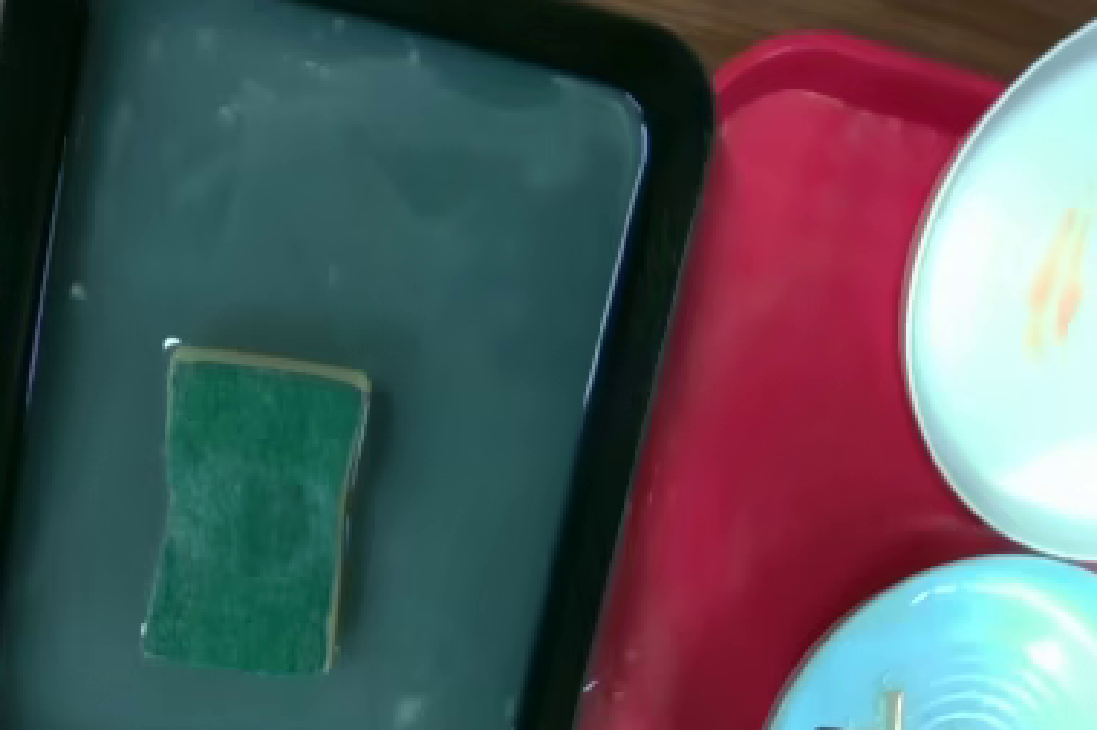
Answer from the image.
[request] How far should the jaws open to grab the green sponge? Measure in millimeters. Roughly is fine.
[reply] approx. 49 millimeters
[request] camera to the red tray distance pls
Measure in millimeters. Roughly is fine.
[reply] approx. 326 millimeters
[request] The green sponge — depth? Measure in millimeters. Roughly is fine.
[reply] approx. 264 millimeters
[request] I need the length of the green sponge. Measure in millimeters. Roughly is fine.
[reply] approx. 91 millimeters
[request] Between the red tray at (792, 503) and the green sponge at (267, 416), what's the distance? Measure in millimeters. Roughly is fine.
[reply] approx. 179 millimeters
